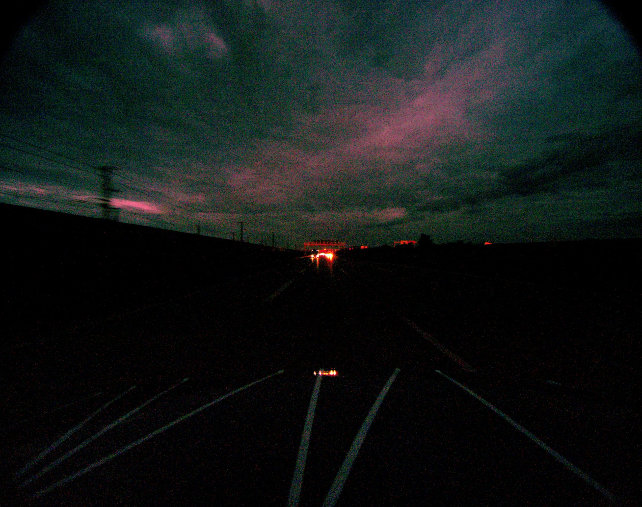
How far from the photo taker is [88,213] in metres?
31.6

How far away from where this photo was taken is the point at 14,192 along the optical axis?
25825mm

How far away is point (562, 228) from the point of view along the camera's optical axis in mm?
34131

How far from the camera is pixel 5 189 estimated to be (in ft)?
74.3

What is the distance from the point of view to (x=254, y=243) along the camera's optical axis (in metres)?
70.0

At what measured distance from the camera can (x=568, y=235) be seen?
34.0 meters

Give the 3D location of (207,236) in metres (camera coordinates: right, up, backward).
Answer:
(-21.26, 3.65, -41.72)

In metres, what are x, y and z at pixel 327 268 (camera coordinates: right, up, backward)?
(0.59, -1.38, -24.74)

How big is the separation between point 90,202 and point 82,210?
163cm

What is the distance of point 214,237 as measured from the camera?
4439 centimetres

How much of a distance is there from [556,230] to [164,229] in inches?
2261

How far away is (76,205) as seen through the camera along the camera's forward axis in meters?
31.6

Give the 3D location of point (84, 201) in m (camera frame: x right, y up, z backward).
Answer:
(-30.59, 7.01, -29.01)

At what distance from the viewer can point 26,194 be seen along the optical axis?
26.9 meters
